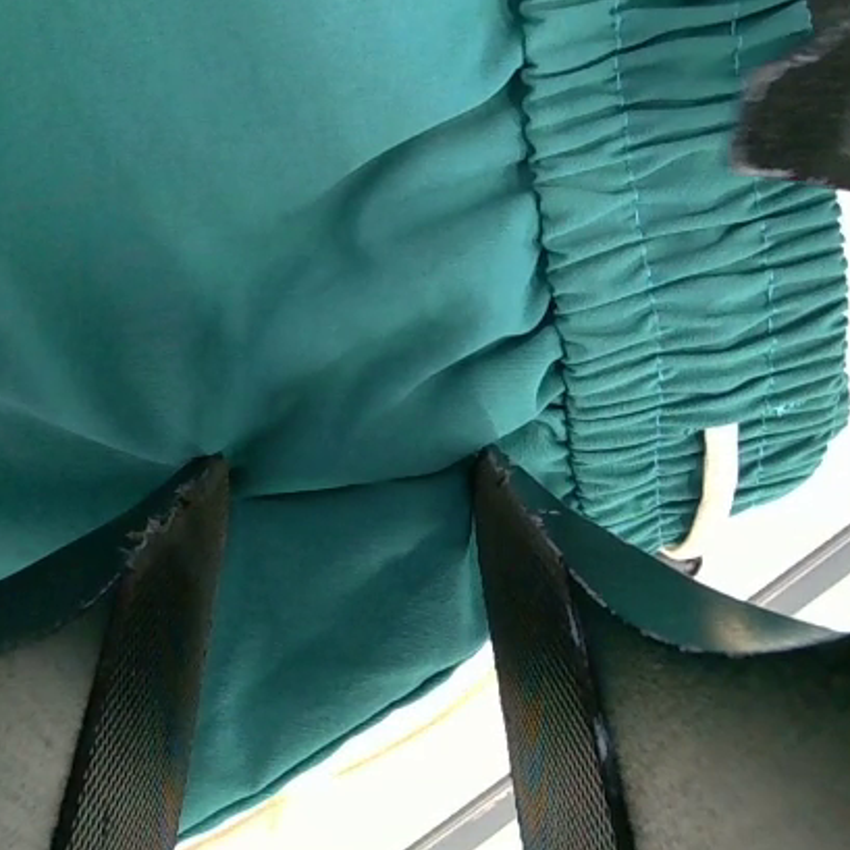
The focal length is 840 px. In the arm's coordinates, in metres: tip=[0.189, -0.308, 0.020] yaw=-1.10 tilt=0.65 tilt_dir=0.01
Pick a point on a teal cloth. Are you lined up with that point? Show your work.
Teal cloth: pixel (100, 173)
Going straight down, the gripper lands at: (343, 442)
Gap right in the picture ≈ -0.037 m
Gap up in the picture ≈ 0.050 m
Picture right, in the arm's axes = (cos(yaw), sin(yaw)) = (cos(-1.10), sin(-1.10)) = (0.454, -0.891)
Picture up, in the arm's axes = (-sin(yaw), cos(yaw)) = (0.891, 0.454)
Move = gap right × picture right + gap up × picture up = -0.037 × (0.454, -0.891) + 0.050 × (0.891, 0.454) = (0.028, 0.056) m
New position = tip + move = (0.189, -0.308) + (0.028, 0.056) = (0.217, -0.252) m
Distance to move = √(0.028² + 0.056²) = 0.063 m
Lined up (within 0.02 m)? 0.063 ≥ 0.02, so no
